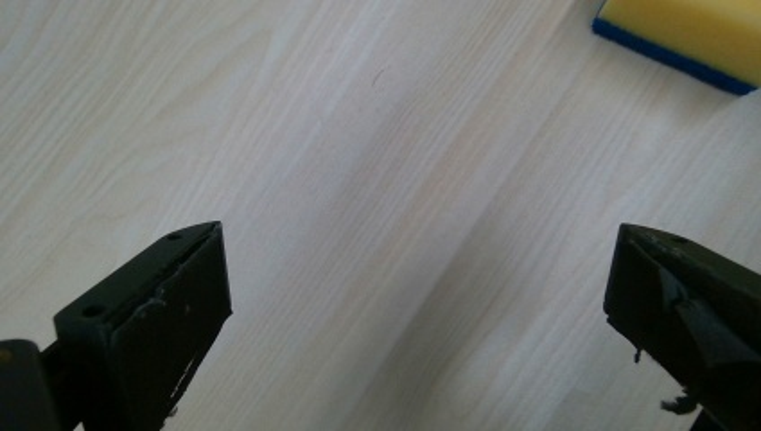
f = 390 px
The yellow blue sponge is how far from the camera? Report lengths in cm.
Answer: 14.1 cm
